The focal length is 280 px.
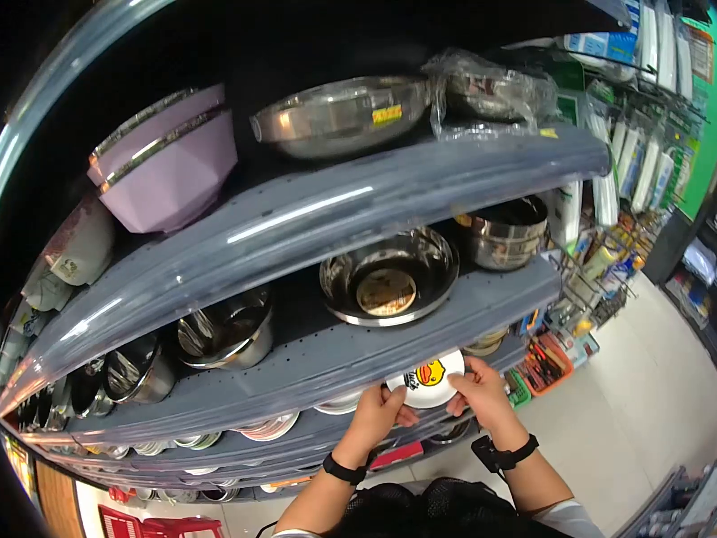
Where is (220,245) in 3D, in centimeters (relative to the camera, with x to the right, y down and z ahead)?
(-9.5, -1.6, 17.2)

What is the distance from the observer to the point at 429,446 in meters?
1.090

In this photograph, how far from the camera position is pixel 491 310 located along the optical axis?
353mm

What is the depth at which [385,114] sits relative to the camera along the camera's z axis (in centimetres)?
15.8

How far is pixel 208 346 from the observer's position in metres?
0.407

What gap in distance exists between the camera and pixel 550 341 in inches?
48.00

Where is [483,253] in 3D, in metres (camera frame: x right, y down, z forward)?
(0.193, -0.025, 0.395)

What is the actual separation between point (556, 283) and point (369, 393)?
1.145 feet

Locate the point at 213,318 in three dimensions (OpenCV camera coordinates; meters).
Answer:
(-0.257, 0.084, 0.432)

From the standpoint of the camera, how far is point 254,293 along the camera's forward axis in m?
0.425

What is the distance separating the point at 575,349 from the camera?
1.222m

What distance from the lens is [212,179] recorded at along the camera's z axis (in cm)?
19.6

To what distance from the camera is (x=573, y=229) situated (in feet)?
1.220
